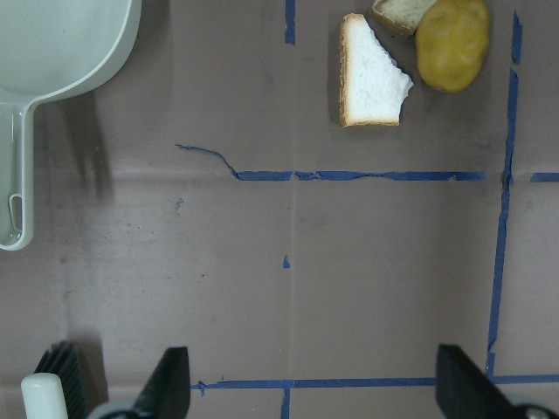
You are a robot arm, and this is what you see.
- To line the hand up with the dustpan handle at (16, 117), how far left or right, and how far up or down?
- Left by 0.244 m; up by 0.116 m
- How far ahead of the fingertips, along the approach axis, is the dustpan handle at (16, 117)?
- Approximately 0.207 m
